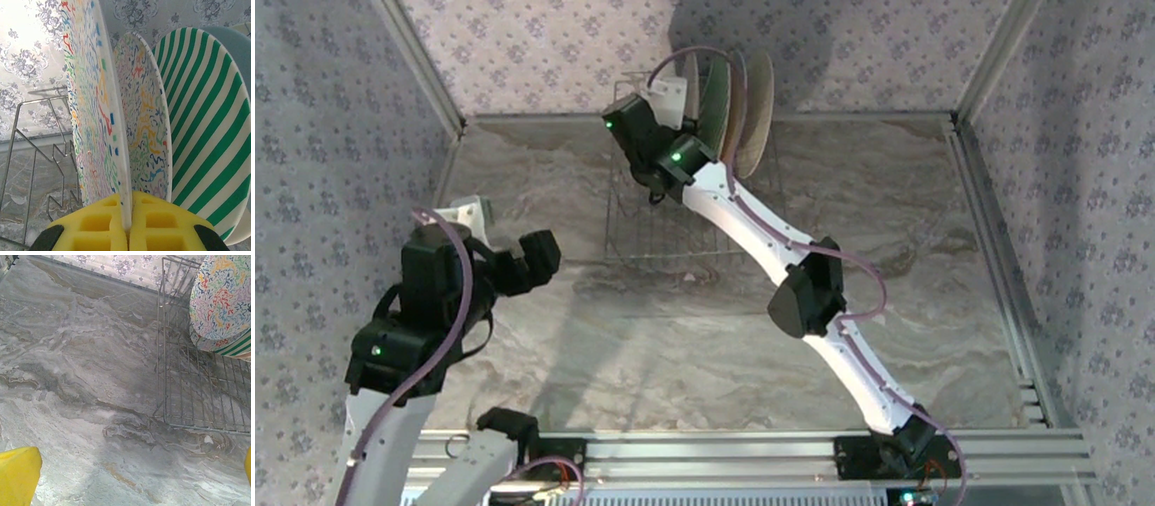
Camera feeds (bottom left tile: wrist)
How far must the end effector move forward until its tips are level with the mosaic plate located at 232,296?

About 37.7 centimeters, forward only.

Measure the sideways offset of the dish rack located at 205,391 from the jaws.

Close to 15.5 centimeters right.

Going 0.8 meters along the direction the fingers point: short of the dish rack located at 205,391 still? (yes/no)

No

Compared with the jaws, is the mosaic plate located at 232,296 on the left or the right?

Pretty sure it's right.

